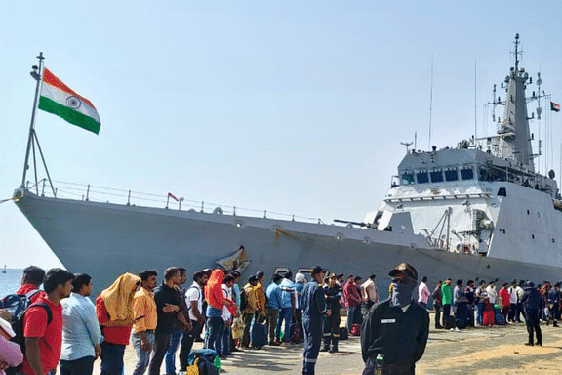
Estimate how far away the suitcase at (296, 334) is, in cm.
1182.0
